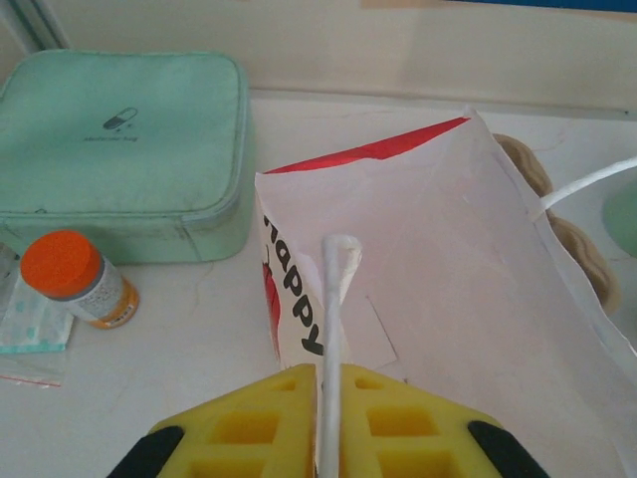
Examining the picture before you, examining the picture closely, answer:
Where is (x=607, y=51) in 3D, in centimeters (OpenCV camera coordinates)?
(38.6, -25.0, 51.8)

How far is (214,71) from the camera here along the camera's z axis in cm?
44.1

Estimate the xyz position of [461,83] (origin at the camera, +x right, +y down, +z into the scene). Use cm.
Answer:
(20.7, -22.6, 56.8)

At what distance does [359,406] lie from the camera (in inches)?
2.76

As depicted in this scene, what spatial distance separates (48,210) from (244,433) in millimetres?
359

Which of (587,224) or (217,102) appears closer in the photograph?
(217,102)

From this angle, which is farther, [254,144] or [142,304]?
[254,144]

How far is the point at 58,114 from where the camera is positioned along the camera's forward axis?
398mm

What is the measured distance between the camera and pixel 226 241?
0.40 metres

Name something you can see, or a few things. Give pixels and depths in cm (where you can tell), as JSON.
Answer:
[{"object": "mint pouch", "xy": [120, 138], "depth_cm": 38.6}, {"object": "orange-capped bottle", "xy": [79, 280], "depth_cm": 30.0}, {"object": "bag", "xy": [438, 259]}]

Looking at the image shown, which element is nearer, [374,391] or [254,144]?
[374,391]

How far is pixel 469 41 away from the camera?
0.51 meters

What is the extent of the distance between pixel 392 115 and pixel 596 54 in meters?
0.28

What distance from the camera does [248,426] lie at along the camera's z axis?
0.236 feet

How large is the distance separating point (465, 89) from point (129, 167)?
1.549ft

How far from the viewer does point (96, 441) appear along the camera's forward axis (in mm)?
338

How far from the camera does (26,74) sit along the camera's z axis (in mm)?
418

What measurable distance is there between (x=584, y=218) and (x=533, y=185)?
13.8 cm
